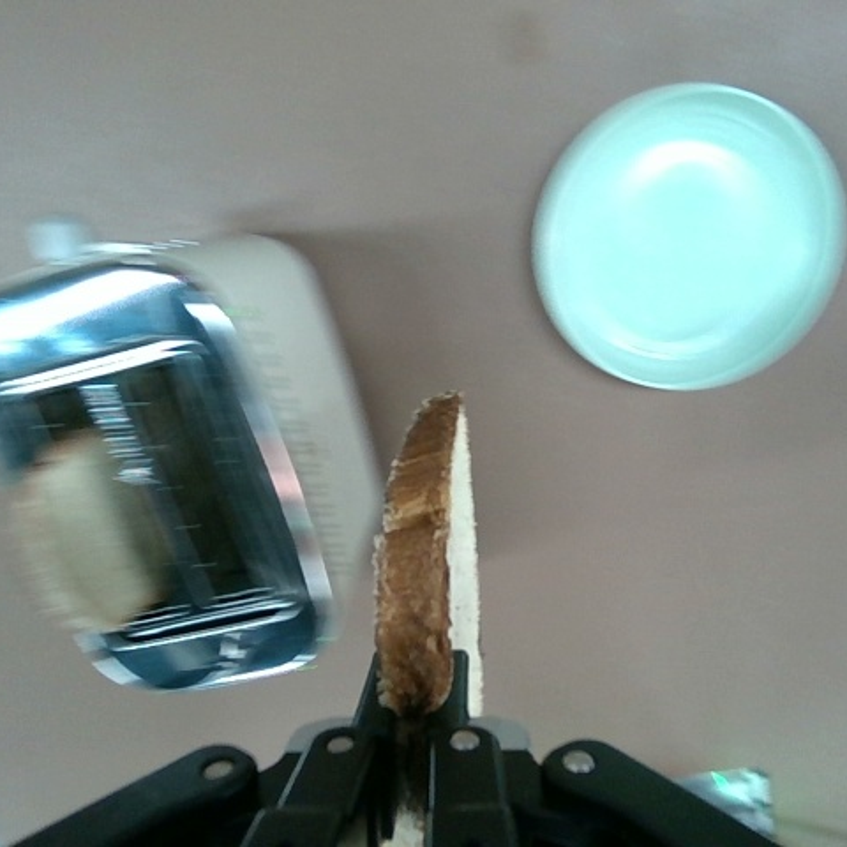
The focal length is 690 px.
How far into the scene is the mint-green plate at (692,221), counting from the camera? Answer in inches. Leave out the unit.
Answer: 18.5
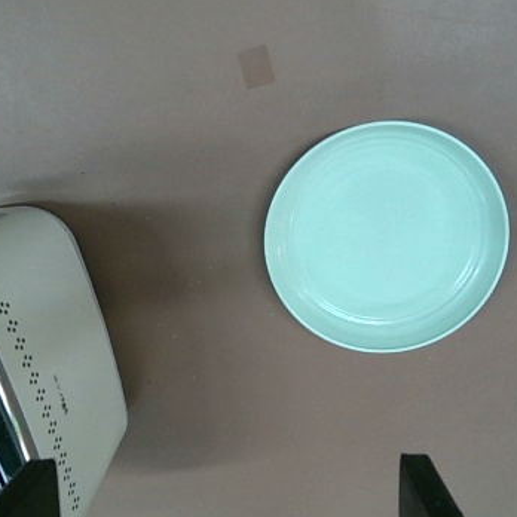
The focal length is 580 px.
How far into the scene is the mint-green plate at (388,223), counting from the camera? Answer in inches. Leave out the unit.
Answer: 19.1
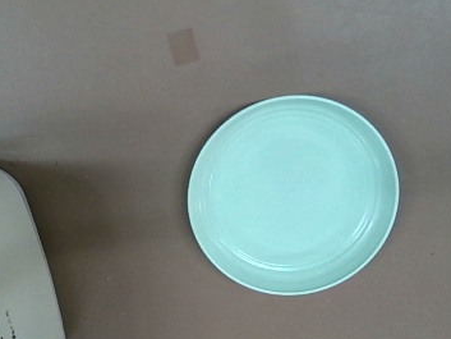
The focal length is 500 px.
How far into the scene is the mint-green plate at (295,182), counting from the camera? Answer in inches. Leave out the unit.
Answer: 19.0
